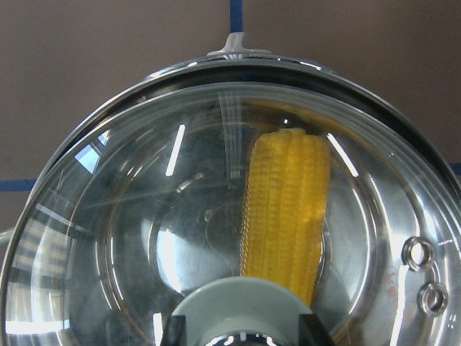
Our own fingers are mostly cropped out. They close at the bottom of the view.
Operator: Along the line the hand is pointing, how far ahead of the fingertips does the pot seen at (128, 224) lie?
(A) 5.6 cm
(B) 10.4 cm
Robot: B
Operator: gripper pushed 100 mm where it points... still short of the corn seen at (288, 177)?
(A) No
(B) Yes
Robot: A
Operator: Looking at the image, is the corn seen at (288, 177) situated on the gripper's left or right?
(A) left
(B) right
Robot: B
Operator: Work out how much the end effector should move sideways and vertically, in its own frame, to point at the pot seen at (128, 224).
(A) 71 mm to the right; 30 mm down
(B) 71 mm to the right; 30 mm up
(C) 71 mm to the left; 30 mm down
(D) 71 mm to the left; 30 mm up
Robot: D
